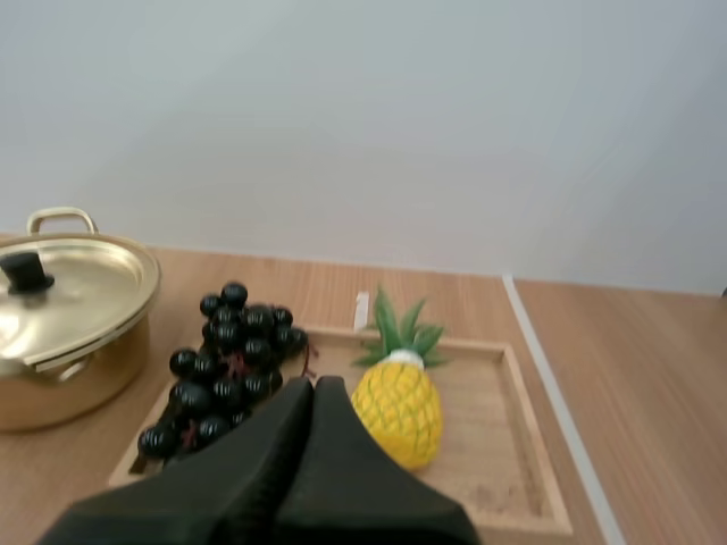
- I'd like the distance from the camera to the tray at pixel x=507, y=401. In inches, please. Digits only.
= 13
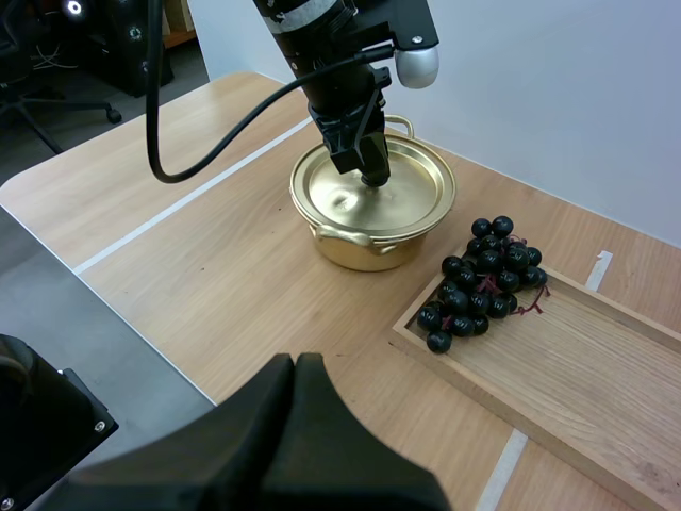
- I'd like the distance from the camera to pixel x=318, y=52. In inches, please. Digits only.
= 11
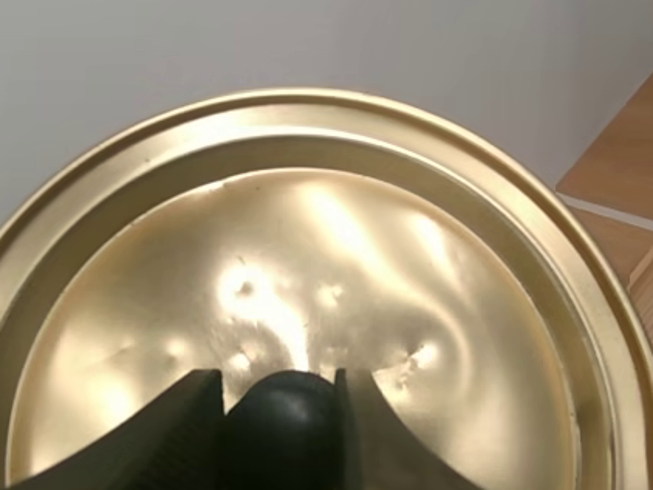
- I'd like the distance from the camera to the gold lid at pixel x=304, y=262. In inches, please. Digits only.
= 6
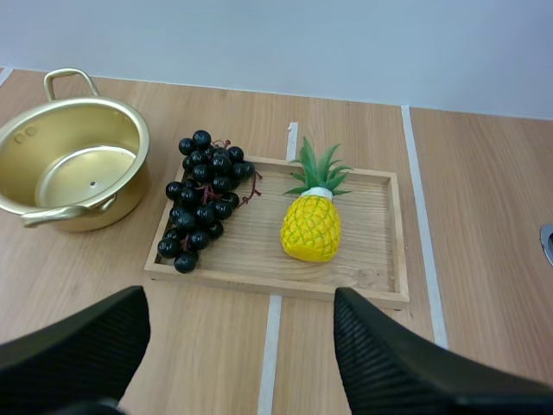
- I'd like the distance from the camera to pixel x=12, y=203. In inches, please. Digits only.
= 12
